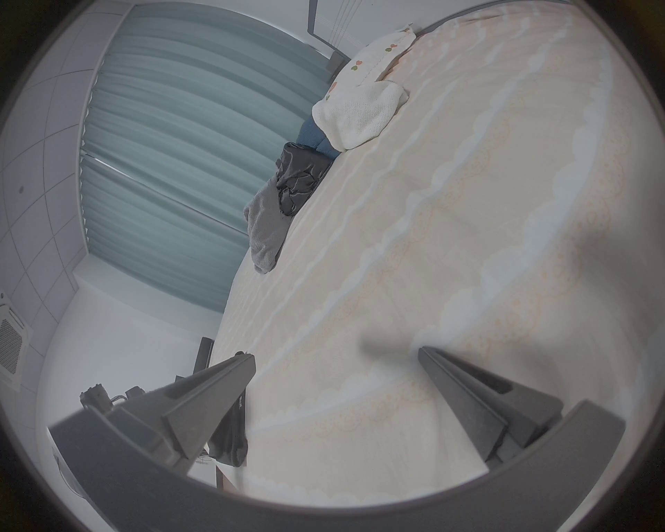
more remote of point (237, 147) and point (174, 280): Point (174, 280)
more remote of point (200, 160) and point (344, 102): Point (200, 160)
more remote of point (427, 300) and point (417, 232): Point (417, 232)
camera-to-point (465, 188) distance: 9.3 cm
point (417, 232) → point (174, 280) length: 292.6 cm
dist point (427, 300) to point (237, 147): 169.8 cm
